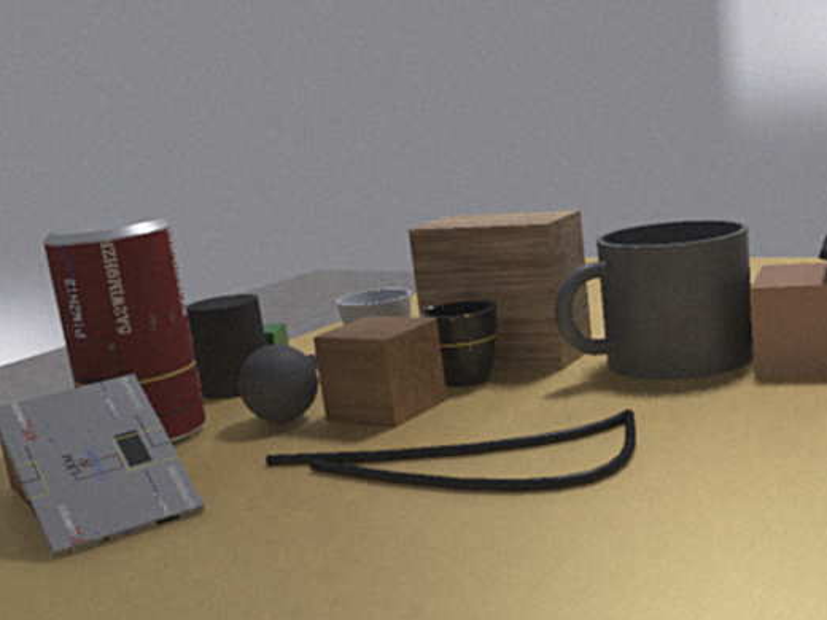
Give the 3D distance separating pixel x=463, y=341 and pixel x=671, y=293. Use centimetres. 12.4
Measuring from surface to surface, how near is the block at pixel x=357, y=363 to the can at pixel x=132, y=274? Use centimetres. 7.0
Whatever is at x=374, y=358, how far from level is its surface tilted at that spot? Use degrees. 90
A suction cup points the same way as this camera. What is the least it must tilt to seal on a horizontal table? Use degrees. 79
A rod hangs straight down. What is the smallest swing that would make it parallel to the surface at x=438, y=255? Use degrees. 0
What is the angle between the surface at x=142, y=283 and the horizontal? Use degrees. 90
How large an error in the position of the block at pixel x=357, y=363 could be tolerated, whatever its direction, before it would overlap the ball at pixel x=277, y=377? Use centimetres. 0.5
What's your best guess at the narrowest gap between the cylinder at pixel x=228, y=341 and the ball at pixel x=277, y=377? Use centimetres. 5.2
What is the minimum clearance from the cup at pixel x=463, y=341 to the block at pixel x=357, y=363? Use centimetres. 1.6
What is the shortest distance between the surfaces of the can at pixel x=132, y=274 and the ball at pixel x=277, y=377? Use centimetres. 2.3
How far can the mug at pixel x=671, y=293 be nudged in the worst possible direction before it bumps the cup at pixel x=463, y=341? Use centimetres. 4.3
